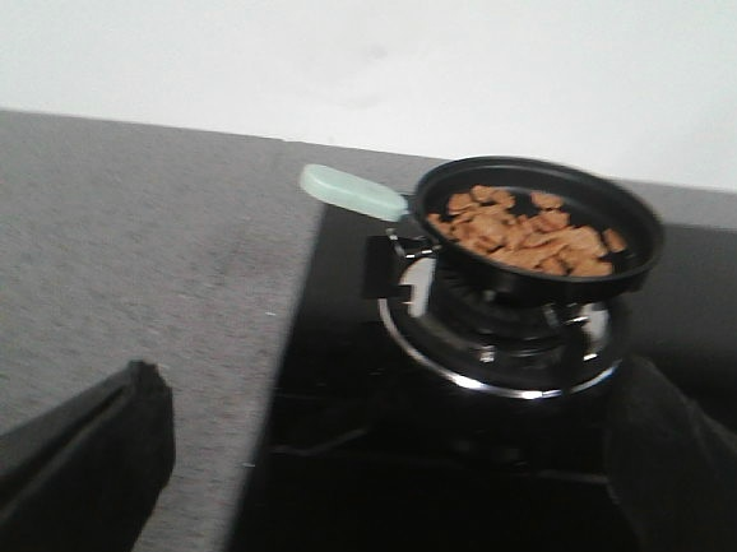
Depth to the black frying pan, please. I need it in meters.
Answer: approx. 0.421 m
Sanity check: how long is the pale-green handle really in meters?
Answer: approx. 0.064 m
As seen in the photo, which lies farther from the camera: the grey counter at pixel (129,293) or the pale-green handle?
Answer: the grey counter
